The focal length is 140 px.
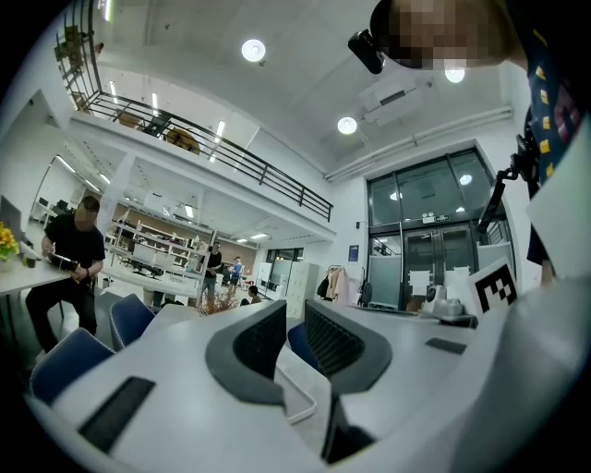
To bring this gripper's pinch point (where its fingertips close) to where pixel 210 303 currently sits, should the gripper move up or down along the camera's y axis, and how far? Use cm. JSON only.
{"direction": "down", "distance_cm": 26.2}

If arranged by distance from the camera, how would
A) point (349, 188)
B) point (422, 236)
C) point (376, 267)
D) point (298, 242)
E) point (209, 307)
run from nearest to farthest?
point (209, 307), point (422, 236), point (376, 267), point (349, 188), point (298, 242)

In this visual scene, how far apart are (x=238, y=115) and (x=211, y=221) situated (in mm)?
3728

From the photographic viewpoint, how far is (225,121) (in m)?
3.609

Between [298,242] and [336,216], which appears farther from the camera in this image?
[298,242]

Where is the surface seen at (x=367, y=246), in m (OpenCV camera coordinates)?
(1.997, 0.330, 3.537)

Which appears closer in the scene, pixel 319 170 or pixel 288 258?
pixel 319 170

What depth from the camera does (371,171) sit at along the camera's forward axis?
376.4cm

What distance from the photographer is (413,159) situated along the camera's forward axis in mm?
2829

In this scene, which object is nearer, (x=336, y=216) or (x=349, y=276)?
(x=349, y=276)

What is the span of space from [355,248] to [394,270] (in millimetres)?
1155

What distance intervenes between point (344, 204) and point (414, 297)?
322.3 centimetres

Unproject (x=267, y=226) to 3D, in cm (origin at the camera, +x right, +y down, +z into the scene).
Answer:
(-90.0, -24.2, 456.6)

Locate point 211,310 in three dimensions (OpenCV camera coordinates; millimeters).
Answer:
(-374, 345, 527)

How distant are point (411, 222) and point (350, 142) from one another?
10.197 feet

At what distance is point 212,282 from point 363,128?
18.740 feet

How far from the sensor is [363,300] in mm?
2532

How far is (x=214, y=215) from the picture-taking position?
422.1 cm

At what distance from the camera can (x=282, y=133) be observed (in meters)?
3.587

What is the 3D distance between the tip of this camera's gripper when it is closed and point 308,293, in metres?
4.272

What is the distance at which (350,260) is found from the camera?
359.3 centimetres

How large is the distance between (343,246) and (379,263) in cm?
110.5

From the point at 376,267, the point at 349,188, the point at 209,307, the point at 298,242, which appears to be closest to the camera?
the point at 209,307

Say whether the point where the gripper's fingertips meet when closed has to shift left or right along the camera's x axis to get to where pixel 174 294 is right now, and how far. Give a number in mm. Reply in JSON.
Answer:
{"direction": "left", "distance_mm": 1937}

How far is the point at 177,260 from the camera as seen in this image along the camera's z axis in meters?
5.006

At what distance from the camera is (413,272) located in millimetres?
2519

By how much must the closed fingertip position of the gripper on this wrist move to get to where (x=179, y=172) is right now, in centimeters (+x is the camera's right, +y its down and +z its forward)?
(-204.5, -115.2, 183.8)
